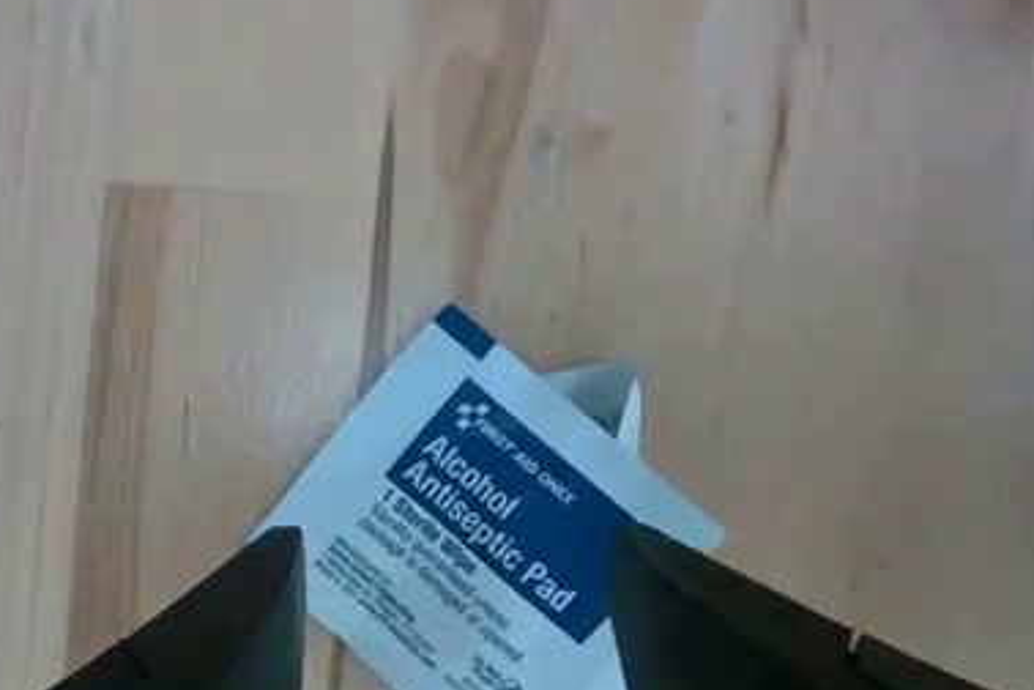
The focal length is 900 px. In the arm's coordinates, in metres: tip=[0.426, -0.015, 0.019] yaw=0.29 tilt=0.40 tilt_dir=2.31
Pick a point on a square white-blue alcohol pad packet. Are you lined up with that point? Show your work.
Square white-blue alcohol pad packet: pixel (485, 546)
Going straight down, the gripper lands at: (489, 555)
Offset right in the picture ≈ -0.001 m
Offset up in the picture ≈ 0.001 m
Picture right, in the arm's axes = (cos(yaw), sin(yaw)) = (cos(0.29), sin(0.29)) = (0.958, 0.286)
Picture up, in the arm's axes = (-sin(yaw), cos(yaw)) = (-0.286, 0.958)
Move = offset right · picture right + offset up · picture up = -0.001 · (0.958, 0.286) + 0.001 · (-0.286, 0.958) = (-0.001, 0.001) m
New position = tip + move = (0.426, -0.015) + (-0.001, 0.001) = (0.425, -0.014) m
Length of the move = √((-0.001)² + 0.001²) = 0.001 m
Lined up (within 0.02 m)? 0.001 < 0.02, so yes
